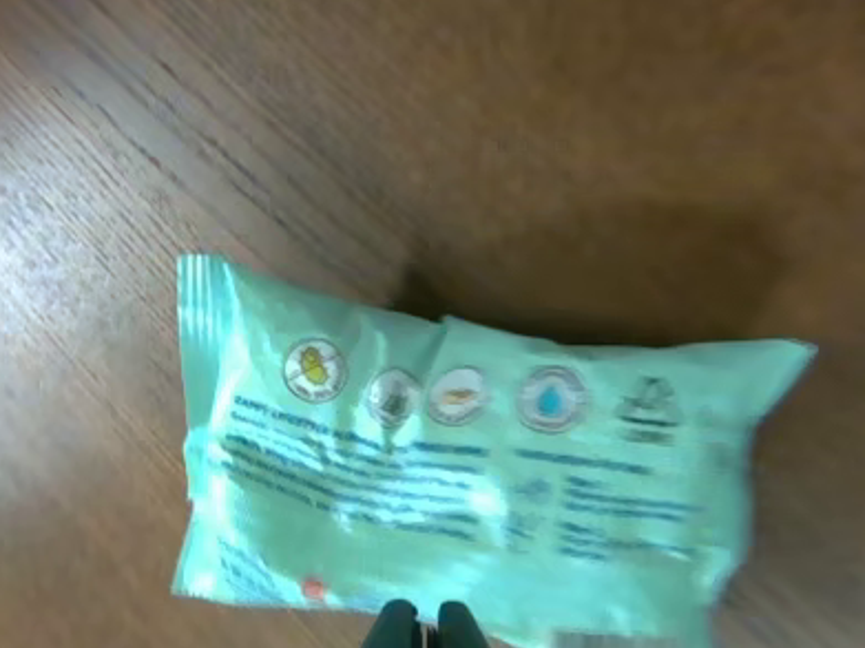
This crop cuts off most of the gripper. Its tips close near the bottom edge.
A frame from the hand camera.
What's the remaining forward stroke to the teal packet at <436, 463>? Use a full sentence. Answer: Looking down the gripper's axis, the fingertips are behind the teal packet at <436, 463> by 5 centimeters.
